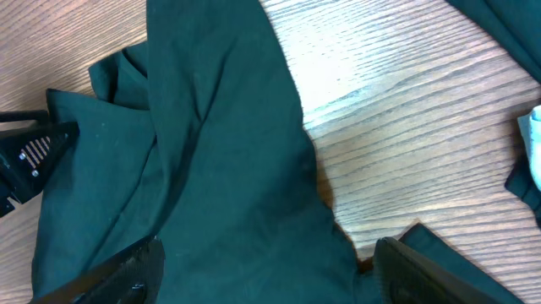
Would a move to the left bring the gripper in line with the cloth at (187, 168)? Format: JSON

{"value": true}

tcp to the cloth at (187, 168) along the approach axis, how far
Give it in metres. Format: JSON

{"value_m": 0.185}

